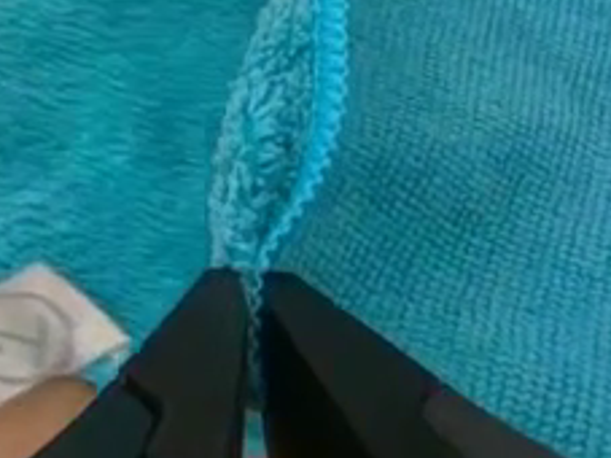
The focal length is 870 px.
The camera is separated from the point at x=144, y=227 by sixteen centimetres.
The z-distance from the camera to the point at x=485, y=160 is seventeen centimetres.
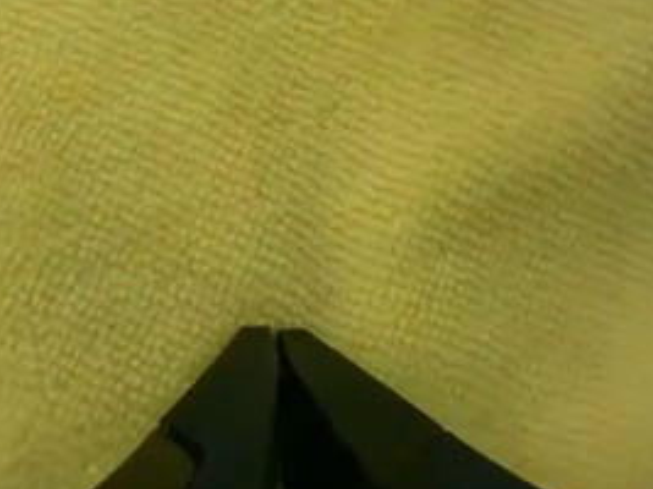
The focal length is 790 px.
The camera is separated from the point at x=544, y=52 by twelve centimetres.
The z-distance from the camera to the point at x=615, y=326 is twelve centimetres.
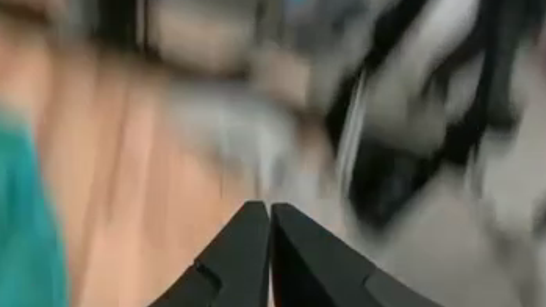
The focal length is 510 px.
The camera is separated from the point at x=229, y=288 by seven centimetres.
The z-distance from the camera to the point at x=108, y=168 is forty-nine centimetres.
